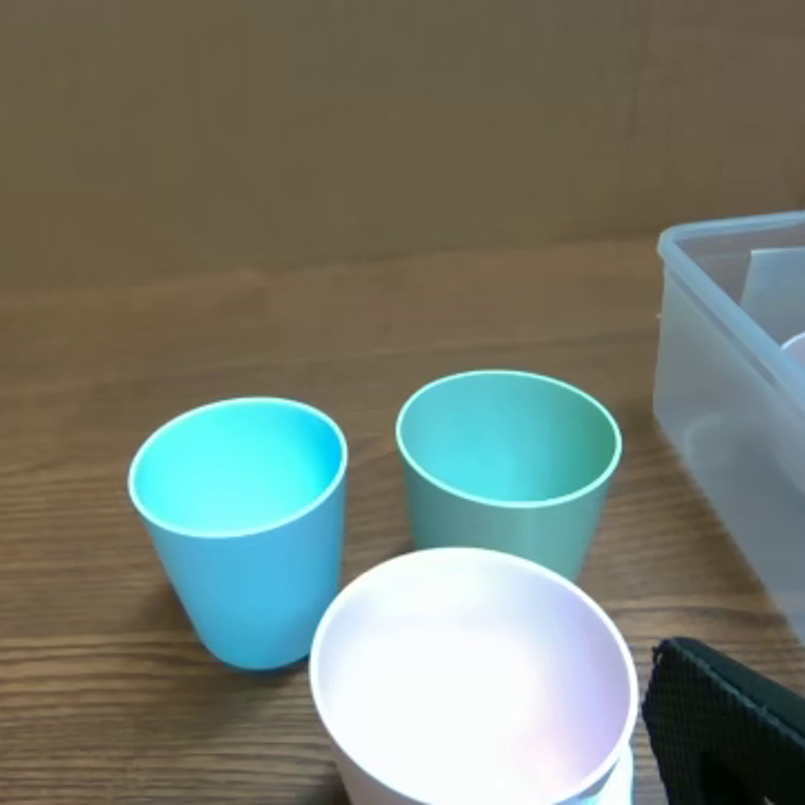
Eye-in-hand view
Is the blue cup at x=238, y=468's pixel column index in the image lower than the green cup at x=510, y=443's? yes
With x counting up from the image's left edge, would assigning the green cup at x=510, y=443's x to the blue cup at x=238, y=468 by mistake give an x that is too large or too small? too large
